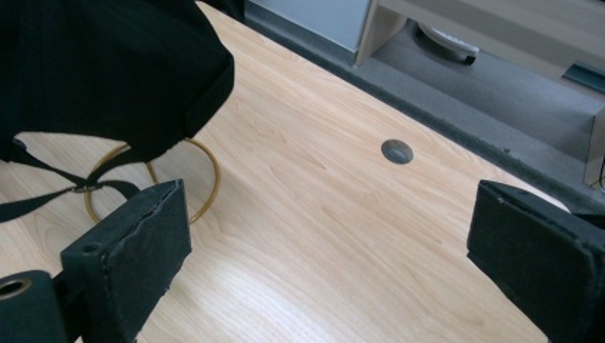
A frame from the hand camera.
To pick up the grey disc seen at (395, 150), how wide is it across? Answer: 2.0 inches or so.
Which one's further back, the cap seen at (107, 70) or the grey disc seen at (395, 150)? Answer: The grey disc is deeper.
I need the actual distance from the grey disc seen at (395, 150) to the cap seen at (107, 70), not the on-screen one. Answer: Somewhere around 15.4 inches.
